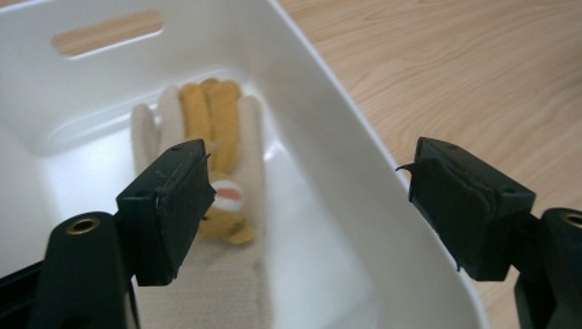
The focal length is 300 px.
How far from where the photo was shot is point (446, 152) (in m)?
0.088

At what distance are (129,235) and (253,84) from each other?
22.4 cm

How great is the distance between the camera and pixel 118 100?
0.249 m

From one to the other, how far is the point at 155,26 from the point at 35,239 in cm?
21.1

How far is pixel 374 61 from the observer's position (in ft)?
1.008

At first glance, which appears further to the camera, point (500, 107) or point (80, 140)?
point (500, 107)

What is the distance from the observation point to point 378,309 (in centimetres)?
21.1

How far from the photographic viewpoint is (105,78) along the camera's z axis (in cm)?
23.0

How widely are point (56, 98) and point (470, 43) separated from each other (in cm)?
40.3

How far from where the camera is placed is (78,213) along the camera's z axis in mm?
214

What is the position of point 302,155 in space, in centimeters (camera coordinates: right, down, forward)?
(0.9, -0.8, 24.7)

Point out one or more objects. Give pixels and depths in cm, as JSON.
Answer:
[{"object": "cream work glove", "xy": [229, 288], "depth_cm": 19.5}, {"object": "slot handle", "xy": [107, 32], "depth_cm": 27.7}]

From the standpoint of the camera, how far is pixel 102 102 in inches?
9.59

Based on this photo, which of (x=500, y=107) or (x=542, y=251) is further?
(x=500, y=107)

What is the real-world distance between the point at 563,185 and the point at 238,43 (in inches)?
12.57

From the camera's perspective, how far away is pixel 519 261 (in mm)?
68

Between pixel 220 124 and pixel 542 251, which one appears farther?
pixel 220 124

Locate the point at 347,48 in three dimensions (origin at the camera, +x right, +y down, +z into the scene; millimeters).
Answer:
(59, -121, 311)
